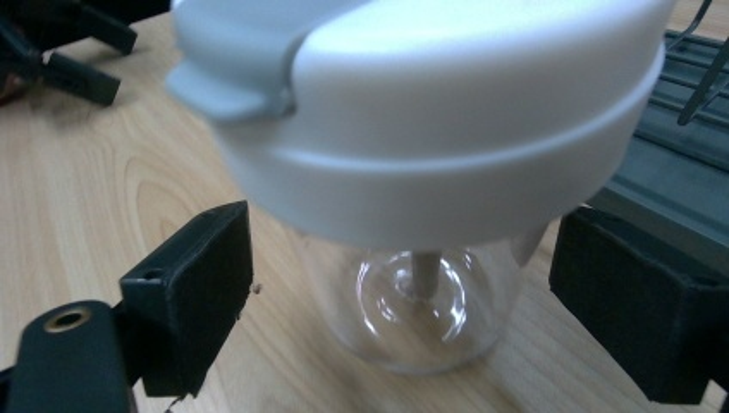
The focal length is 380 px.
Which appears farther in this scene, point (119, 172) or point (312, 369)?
point (119, 172)

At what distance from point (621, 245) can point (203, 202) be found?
0.18 meters

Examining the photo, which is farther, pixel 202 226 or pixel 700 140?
pixel 700 140

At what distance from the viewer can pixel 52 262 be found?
0.584 ft

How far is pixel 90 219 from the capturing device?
19.6 cm

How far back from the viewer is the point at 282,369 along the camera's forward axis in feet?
0.43

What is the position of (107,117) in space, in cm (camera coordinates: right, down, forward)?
(-18.4, -6.3, 26.7)

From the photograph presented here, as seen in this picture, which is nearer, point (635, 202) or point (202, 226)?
point (202, 226)

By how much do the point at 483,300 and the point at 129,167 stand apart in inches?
8.35

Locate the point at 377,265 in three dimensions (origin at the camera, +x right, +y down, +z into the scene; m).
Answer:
(0.006, 0.025, 0.155)

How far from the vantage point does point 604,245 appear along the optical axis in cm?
7.6

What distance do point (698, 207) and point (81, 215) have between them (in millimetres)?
286

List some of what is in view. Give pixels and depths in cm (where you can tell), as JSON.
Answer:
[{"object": "basket", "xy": [679, 162], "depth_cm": 15.3}, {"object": "white flip-top lid", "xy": [430, 95]}]

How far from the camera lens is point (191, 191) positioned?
7.96 inches

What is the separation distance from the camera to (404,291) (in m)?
0.15

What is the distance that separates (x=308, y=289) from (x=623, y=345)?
0.11m

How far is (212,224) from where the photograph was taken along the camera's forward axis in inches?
3.12

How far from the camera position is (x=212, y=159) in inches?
8.67
